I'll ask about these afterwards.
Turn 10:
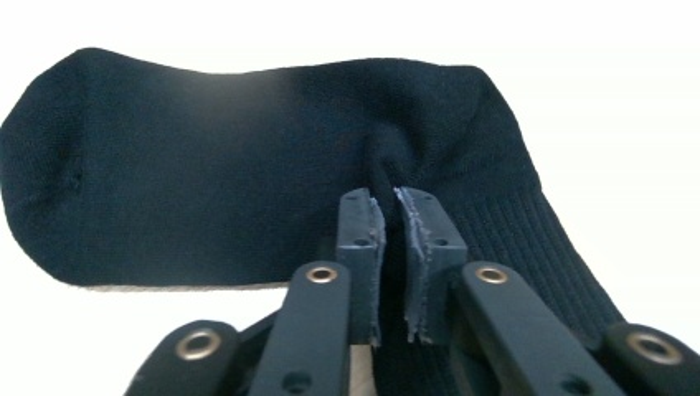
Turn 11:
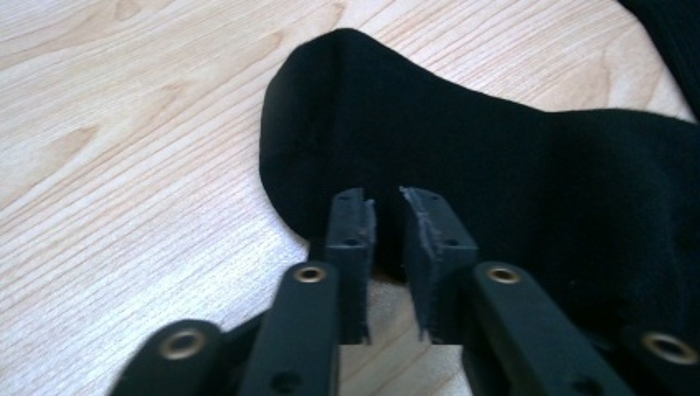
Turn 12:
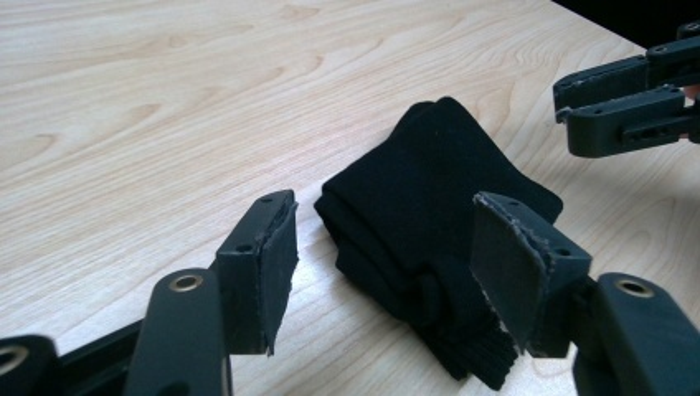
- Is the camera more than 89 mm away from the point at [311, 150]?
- yes
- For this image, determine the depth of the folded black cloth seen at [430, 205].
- 151 mm from the camera.
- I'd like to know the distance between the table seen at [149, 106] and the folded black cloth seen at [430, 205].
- I'd say 161 mm.
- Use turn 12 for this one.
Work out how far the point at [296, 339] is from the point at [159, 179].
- About 99 mm.
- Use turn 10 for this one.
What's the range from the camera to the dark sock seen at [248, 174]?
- 147 mm, roughly.
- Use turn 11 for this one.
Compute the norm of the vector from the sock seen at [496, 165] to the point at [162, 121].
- ~117 mm
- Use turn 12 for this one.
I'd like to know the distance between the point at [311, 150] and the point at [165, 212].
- I'd say 79 mm.
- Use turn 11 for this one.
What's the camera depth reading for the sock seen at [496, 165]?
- Its depth is about 106 mm.
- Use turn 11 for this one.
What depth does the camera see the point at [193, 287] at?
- Its depth is about 104 mm.
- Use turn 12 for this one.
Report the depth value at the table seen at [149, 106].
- Estimated at 197 mm.
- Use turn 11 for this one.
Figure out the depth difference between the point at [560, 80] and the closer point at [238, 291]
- Roughly 42 mm.
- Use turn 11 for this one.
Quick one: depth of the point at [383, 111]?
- Somewhere near 114 mm.
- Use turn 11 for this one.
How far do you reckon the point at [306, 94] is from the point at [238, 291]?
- My estimate is 64 mm.
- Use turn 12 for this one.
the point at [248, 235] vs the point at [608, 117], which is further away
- The more distant is the point at [608, 117].
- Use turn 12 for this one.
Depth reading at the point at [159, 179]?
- 168 mm.
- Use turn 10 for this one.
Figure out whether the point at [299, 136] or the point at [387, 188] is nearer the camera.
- The nearer one is the point at [387, 188].
